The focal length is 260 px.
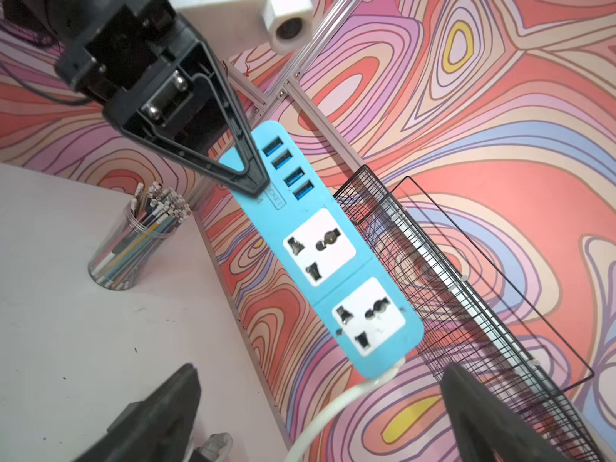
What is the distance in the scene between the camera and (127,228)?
43.0cm

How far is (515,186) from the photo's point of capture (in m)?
0.438

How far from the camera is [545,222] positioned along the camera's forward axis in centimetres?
40.9

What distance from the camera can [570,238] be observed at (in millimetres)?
389

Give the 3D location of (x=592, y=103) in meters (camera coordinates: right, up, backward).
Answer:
(0.461, 0.192, -0.400)

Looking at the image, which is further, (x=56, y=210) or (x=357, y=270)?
(x=56, y=210)

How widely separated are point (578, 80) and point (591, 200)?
19.3cm

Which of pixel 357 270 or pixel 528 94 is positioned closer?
pixel 357 270

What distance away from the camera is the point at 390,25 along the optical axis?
23.39 inches

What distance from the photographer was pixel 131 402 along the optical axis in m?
0.391

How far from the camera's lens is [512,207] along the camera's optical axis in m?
0.435

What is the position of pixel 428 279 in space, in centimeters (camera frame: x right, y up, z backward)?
(23.1, -8.7, -48.5)

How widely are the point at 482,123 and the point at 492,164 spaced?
79 mm

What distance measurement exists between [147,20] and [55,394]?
1.417 ft

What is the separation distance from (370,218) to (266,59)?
45.7 centimetres

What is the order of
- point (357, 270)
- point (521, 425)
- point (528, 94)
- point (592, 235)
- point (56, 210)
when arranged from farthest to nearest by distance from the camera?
point (56, 210) → point (528, 94) → point (592, 235) → point (357, 270) → point (521, 425)

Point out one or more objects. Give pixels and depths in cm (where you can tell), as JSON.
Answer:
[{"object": "strip", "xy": [321, 248], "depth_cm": 16.4}, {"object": "white cord", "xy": [340, 404]}]

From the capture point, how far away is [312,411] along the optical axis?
0.557m
